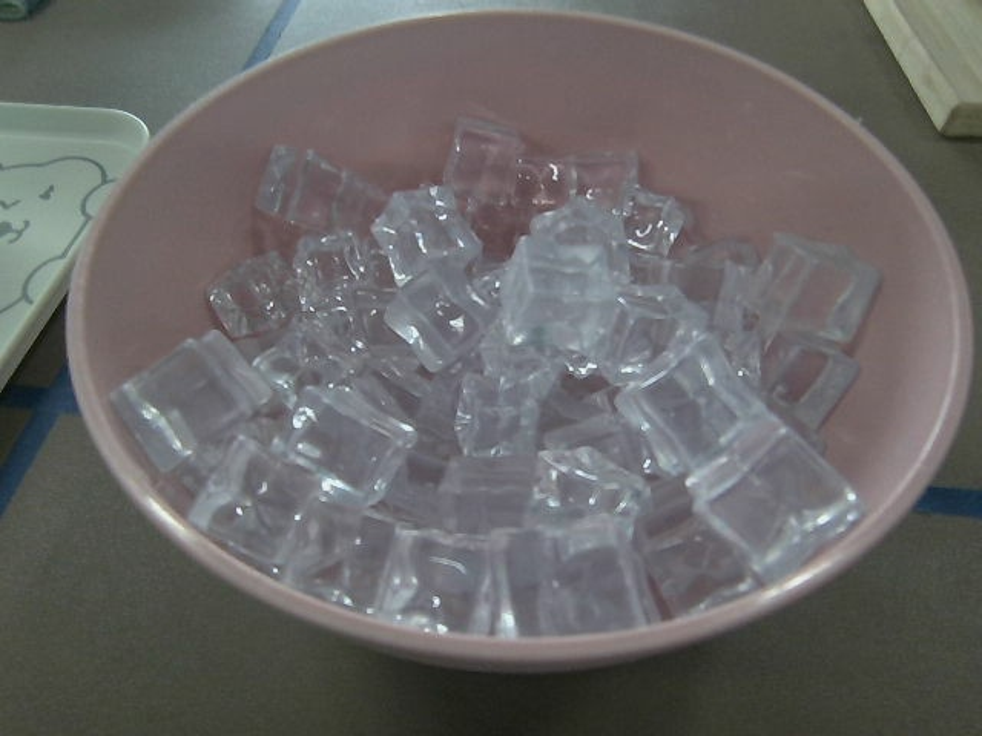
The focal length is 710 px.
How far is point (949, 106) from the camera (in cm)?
34.3
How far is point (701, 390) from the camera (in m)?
0.167
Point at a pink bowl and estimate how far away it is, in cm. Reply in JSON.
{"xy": [731, 137], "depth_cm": 20.9}
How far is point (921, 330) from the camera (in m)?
0.162
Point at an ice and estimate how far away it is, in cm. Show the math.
Location: (203, 387)
Opposite edges: (163, 357), (217, 434)
Apparent size = sqrt((217 - 163)**2 + (434 - 357)**2) = 94 px
Actual size ~ 1.9 cm
Depth = focal length * actual size / apparent size = 710 * 1.9 / 94 = 14.4 cm
